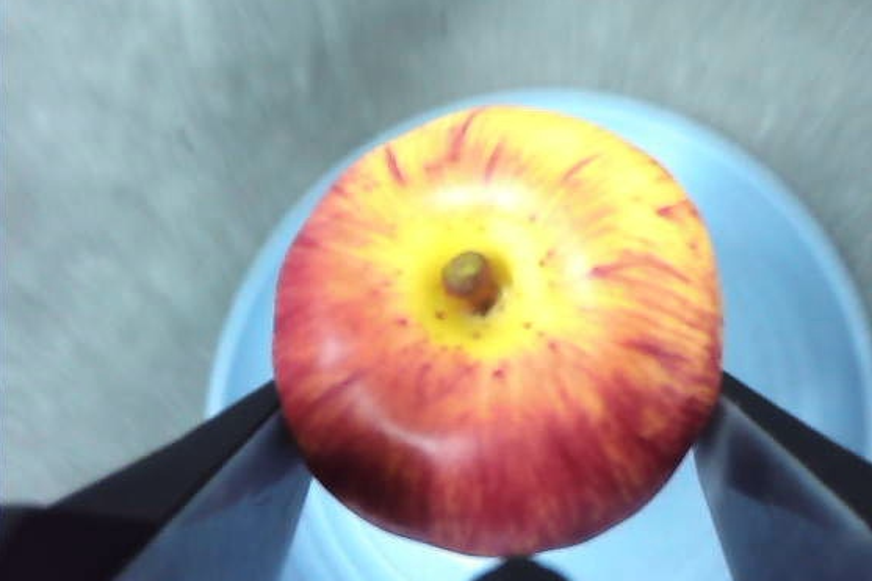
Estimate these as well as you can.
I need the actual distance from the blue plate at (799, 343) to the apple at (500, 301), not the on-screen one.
156 millimetres.

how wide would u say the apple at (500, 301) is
61 millimetres.

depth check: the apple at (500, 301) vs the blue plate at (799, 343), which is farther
The blue plate.

